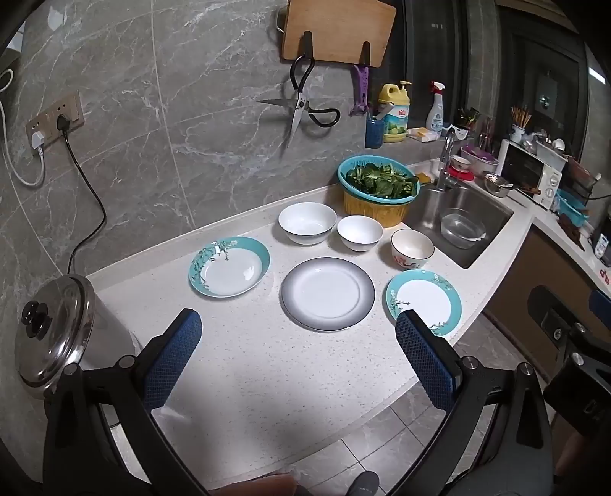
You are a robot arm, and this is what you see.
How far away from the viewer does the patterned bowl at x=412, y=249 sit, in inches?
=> 23.6 inches
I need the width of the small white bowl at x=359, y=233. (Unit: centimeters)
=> 11.6 centimeters
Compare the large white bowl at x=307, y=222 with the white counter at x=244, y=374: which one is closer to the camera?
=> the white counter
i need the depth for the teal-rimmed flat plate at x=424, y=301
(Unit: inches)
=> 19.7 inches
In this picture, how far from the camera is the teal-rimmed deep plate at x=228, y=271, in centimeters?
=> 60.4 centimeters
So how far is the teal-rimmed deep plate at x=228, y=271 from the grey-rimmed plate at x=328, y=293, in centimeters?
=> 26.2 centimeters
